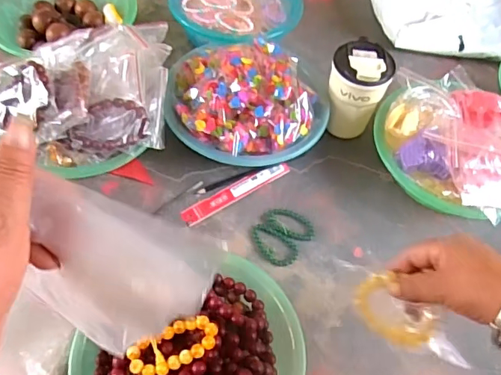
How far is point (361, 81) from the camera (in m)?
0.681
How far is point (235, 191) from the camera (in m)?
0.689
